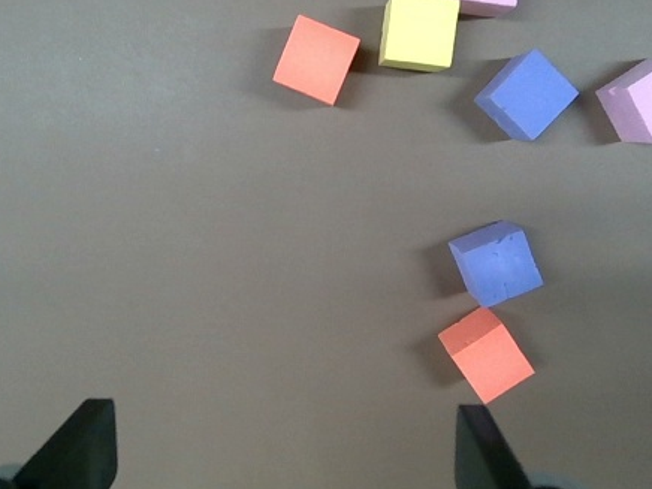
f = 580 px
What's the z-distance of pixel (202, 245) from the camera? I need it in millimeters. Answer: 603
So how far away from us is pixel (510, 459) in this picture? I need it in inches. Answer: 4.9
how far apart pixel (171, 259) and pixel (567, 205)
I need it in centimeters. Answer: 41.6
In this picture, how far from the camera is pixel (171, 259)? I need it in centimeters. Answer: 60.6
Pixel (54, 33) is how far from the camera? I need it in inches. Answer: 22.0
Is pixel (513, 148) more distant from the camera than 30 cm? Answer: yes
